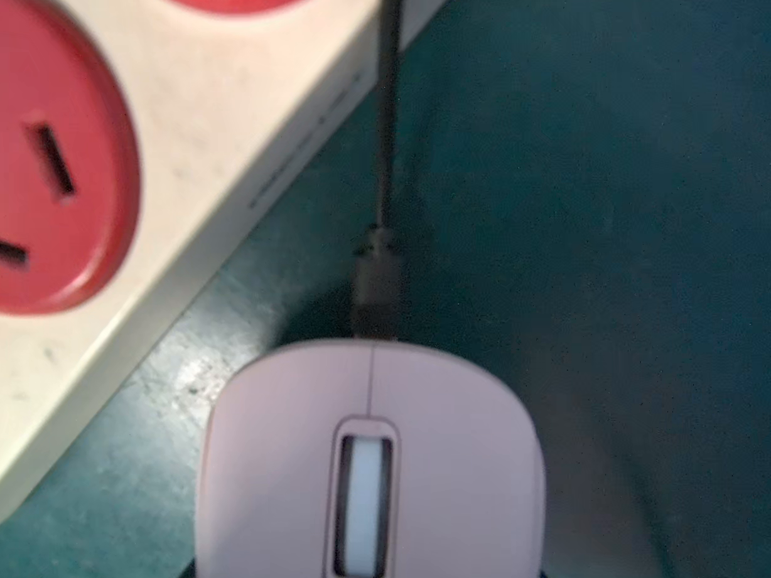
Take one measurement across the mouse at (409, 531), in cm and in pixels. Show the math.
True span: about 5.6 cm
Opposite edges: (195, 531), (542, 531)
Apparent span = 542 - 195 = 347 px
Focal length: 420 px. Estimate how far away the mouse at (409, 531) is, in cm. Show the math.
Distance from the camera = focal length * true span / apparent span = 420 * 5.6 / 347 = 6.8 cm
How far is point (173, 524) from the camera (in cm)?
10.2
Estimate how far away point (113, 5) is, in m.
0.048
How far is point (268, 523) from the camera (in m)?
0.067
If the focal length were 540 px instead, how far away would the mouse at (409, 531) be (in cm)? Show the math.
Distance from the camera = focal length * true span / apparent span = 540 * 5.6 / 347 = 8.7 cm
